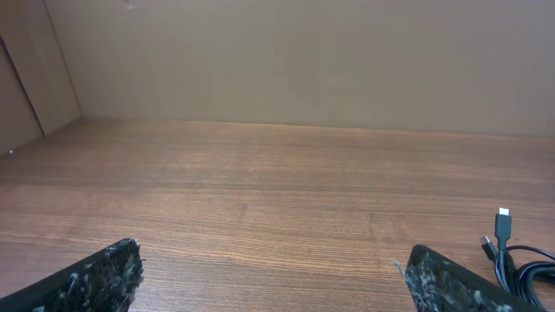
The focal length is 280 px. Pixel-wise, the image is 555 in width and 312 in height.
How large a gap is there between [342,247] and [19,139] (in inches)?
24.53

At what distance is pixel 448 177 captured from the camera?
17.74 inches

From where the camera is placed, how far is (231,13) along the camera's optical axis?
533 millimetres

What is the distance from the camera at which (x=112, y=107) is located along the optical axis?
66.0cm

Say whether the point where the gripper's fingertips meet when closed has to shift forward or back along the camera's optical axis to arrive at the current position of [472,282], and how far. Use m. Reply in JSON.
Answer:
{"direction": "back", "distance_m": 0.028}

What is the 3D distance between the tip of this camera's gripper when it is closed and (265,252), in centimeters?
23.3

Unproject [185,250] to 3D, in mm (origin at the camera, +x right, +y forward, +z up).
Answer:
(-105, 318, -105)

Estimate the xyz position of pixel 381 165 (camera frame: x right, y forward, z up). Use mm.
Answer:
(178, 481, -15)

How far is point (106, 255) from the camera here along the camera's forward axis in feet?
0.255

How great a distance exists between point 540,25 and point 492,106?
0.489 ft

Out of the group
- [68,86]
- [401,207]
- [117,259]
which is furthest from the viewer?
[68,86]

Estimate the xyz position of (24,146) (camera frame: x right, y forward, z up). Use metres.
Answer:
(-0.488, 0.536, 0.019)

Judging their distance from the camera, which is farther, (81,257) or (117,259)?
(81,257)

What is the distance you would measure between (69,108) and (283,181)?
54.4 centimetres

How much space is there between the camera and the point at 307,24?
0.528m

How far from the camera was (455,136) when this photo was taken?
1.908ft

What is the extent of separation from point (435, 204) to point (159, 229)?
370 millimetres

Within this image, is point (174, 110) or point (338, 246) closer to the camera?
point (338, 246)

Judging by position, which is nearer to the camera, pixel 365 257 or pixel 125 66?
pixel 365 257

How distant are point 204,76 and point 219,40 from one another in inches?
3.33

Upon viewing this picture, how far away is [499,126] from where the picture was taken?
581mm

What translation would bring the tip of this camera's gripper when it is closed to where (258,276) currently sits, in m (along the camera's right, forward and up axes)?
(-0.019, 0.193, -0.090)

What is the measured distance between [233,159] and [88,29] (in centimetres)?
42.1

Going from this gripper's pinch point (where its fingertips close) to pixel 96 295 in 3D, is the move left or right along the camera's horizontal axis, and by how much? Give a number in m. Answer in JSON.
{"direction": "left", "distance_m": 0.047}

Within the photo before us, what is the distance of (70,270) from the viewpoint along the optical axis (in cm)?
6.8

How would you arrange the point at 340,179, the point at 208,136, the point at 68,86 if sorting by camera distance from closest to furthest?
the point at 340,179 → the point at 208,136 → the point at 68,86

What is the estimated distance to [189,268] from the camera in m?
0.296
